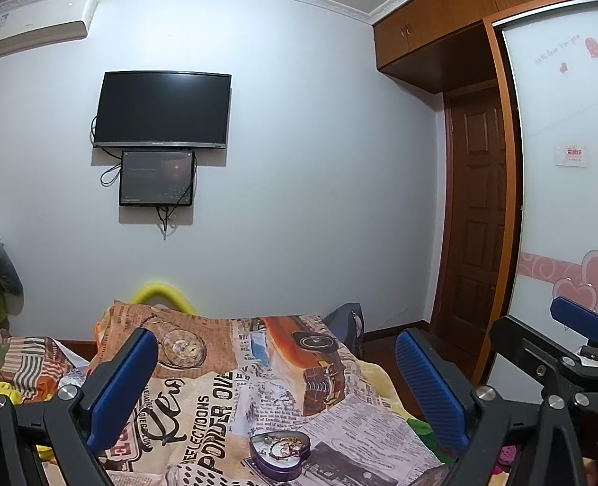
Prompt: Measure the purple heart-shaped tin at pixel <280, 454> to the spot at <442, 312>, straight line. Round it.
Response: 213 cm

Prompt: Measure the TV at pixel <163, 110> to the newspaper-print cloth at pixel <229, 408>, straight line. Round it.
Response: 142 cm

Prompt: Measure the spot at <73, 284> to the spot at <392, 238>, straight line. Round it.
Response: 211 cm

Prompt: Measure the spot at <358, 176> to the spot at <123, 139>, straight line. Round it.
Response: 144 cm

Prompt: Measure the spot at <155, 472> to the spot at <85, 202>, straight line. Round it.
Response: 145 cm

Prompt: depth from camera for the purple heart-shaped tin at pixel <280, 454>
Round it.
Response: 38 cm

